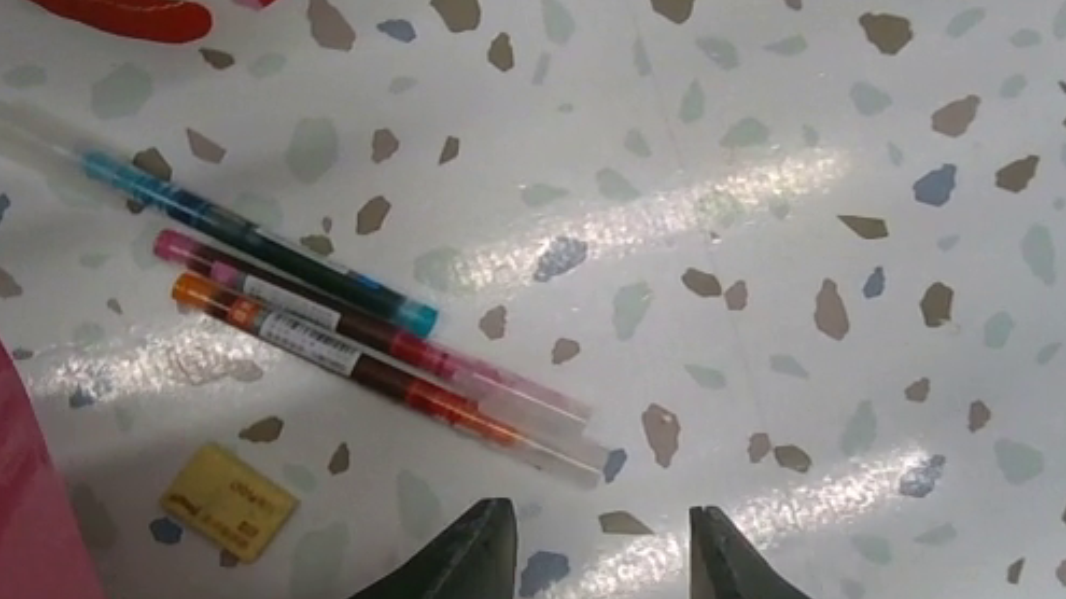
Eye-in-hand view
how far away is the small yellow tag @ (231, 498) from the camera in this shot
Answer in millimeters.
Depth: 248 mm.
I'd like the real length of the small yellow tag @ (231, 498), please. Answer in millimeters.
It's 33 mm long.
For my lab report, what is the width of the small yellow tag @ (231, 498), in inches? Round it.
Somewhere near 1 in.
